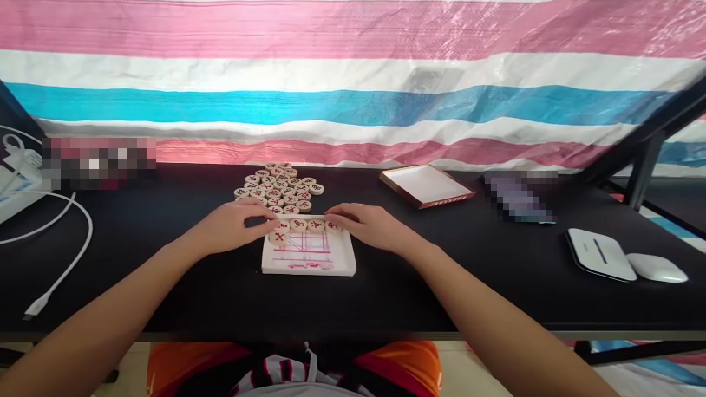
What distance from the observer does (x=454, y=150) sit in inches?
24.49

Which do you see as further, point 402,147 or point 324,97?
point 402,147

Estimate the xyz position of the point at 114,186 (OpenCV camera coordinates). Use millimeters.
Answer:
(-461, -31, 447)

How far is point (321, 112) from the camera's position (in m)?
0.449

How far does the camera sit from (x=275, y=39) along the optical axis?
1.061ft

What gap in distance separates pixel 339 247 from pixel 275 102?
0.302 metres

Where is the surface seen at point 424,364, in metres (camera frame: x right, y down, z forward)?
(0.099, 0.323, 0.447)

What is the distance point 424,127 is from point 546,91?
0.178 meters

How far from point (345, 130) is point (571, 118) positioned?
1.221 ft

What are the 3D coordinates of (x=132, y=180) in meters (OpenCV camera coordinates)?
(-0.434, -0.049, 0.462)

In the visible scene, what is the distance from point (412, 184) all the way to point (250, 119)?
0.323 metres

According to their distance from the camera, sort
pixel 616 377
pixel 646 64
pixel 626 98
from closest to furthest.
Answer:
pixel 646 64
pixel 626 98
pixel 616 377

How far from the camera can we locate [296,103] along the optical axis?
413mm

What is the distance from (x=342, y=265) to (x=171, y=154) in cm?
43.1

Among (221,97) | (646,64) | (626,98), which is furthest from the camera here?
(626,98)

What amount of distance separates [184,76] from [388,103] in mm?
298

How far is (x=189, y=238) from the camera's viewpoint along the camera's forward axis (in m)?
0.287

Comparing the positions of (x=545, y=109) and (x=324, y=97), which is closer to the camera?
(x=324, y=97)

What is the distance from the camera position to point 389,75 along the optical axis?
39.2cm

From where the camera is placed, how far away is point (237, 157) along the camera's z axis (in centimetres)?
51.7

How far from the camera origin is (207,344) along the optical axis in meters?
0.376

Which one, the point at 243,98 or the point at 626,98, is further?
the point at 626,98

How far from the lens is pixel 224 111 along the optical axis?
0.400 m
